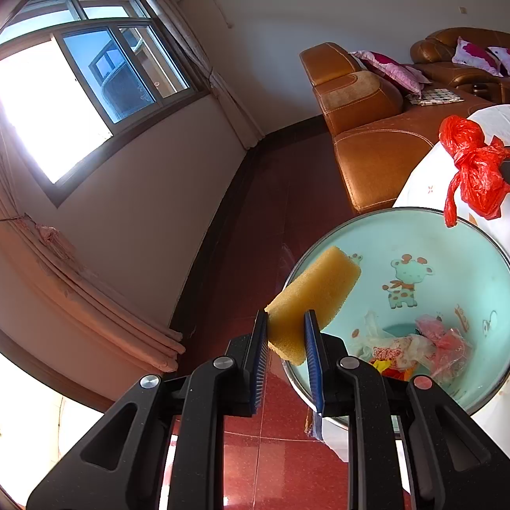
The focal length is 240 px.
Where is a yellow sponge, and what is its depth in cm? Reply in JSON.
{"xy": [327, 282], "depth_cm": 14.4}
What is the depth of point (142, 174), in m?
1.06
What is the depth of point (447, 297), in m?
0.27
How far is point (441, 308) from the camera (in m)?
0.29
